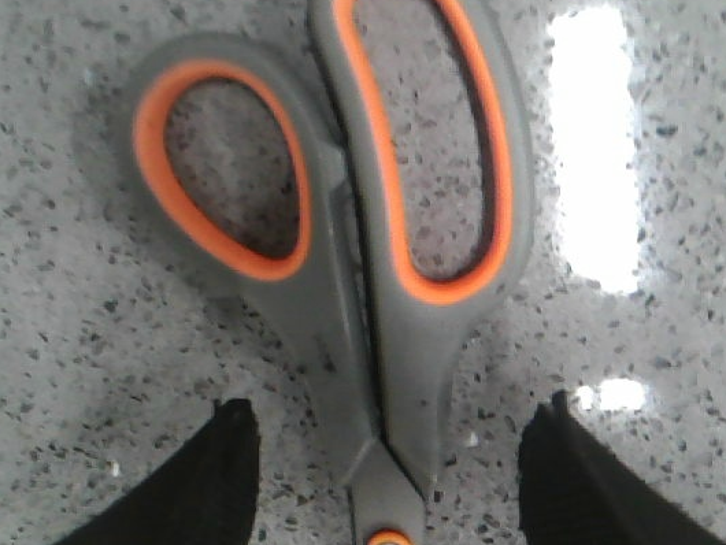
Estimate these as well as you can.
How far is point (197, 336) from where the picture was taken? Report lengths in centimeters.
roughly 14.8 centimeters
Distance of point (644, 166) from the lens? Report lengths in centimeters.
roughly 13.2 centimeters
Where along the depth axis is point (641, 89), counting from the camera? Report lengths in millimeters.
roughly 129 millimeters
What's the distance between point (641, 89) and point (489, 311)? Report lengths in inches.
roughly 2.1 inches
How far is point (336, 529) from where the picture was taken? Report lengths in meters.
roughly 0.152 meters
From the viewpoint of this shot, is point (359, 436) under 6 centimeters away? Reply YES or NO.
NO
